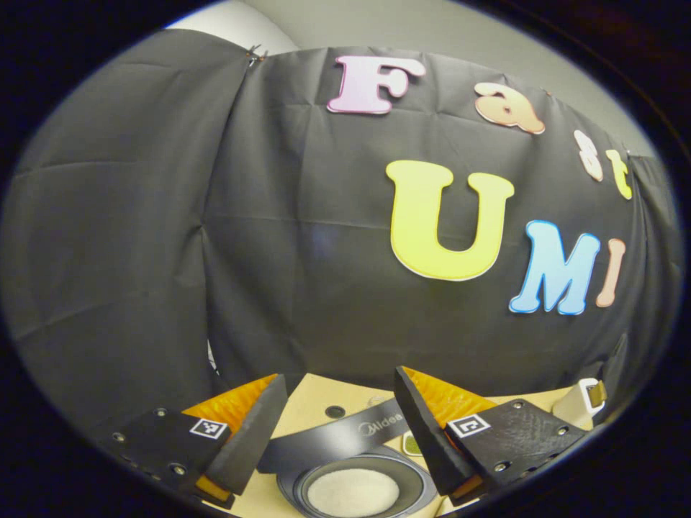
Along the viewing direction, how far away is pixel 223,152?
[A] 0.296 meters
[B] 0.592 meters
[B]
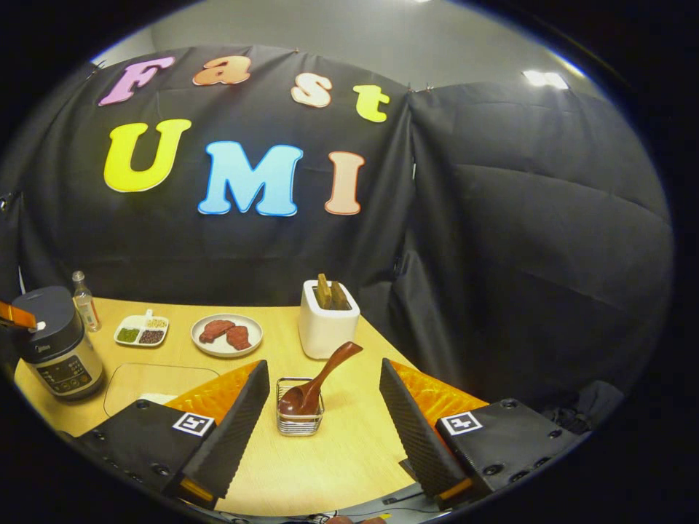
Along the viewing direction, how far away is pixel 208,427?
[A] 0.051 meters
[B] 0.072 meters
[A]
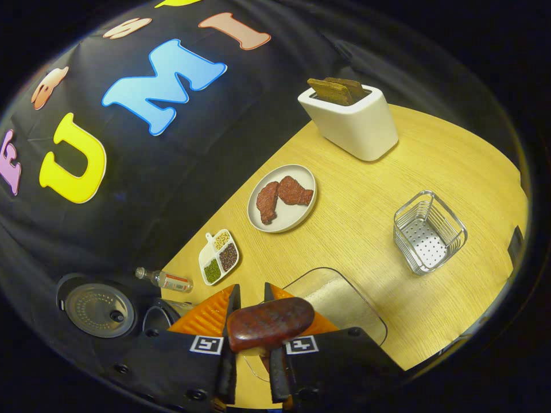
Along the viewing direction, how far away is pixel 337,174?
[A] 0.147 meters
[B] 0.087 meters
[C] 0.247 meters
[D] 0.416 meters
[D]
